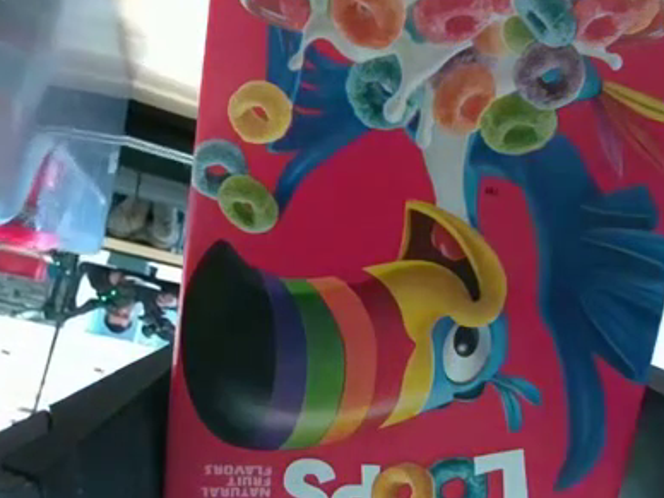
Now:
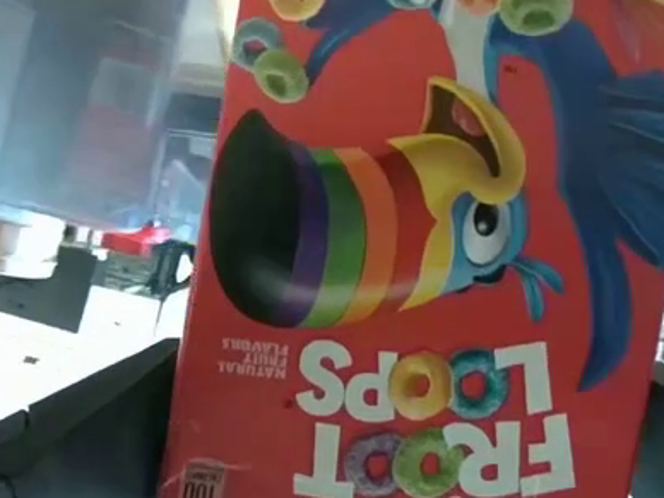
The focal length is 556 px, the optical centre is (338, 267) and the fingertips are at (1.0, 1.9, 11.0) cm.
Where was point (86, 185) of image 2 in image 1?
out of view
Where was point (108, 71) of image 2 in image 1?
out of view
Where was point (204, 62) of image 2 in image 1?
[97, 50]
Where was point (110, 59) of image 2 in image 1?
out of view
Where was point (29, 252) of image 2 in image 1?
out of view
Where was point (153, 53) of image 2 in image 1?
[30, 29]
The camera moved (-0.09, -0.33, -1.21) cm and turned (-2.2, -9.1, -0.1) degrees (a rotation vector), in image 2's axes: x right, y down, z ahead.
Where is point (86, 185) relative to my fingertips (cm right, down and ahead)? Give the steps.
In image 1: out of view, so can't triangulate
Depth by eye ≈ 12.4 cm
Right of the camera = (x - centre x) · depth / focal length = (86 - 338) · 12.4 / 556 = -5.6 cm
Down from the camera = (y - centre y) · depth / focal length = (185 - 267) · 12.4 / 556 = -1.8 cm
Offset = (right, down, depth) - fingertips = (-5.6, -1.8, 12.4) - (1.0, 1.9, 11.0) = (-6.6, -3.7, 1.4) cm
Would closing now pinch that exact spot? no
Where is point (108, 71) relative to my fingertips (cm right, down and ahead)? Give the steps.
In image 1: out of view, so can't triangulate
Depth by eye ≈ 12.7 cm
Right of the camera = (x - centre x) · depth / focal length = (108 - 338) · 12.7 / 556 = -5.3 cm
Down from the camera = (y - centre y) · depth / focal length = (71 - 267) · 12.7 / 556 = -4.5 cm
Offset = (right, down, depth) - fingertips = (-5.3, -4.5, 12.7) - (1.0, 1.9, 11.0) = (-6.3, -6.4, 1.7) cm
Would closing now pinch that exact spot? no
